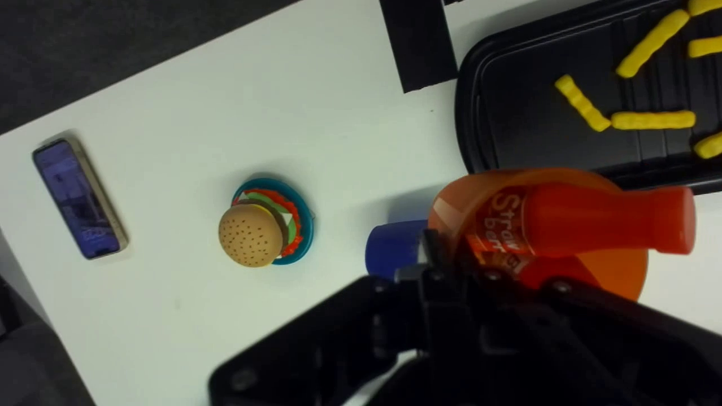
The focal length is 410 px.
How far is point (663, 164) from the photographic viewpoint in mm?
323

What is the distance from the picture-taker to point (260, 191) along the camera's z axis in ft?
1.357

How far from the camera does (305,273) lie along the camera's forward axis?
46.0cm

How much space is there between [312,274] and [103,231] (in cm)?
27.3

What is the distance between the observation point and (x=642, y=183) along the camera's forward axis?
322 millimetres

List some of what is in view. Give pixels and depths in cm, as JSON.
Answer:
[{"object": "phone", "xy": [78, 197], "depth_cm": 50.7}]

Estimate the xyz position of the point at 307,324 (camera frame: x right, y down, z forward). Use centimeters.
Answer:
(-1.3, 3.0, 10.4)

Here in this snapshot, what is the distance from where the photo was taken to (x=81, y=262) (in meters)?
0.562

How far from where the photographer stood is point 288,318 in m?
0.490

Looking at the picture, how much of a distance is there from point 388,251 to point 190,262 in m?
0.272

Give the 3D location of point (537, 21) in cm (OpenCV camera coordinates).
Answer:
(13.3, -13.7, 31.3)

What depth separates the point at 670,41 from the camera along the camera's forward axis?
29.9 centimetres

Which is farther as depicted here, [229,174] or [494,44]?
[229,174]

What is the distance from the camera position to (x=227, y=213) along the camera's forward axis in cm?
39.3

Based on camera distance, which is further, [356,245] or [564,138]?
[356,245]

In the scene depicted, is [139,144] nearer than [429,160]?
No

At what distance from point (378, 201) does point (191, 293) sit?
0.924 feet

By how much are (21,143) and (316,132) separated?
0.403 meters
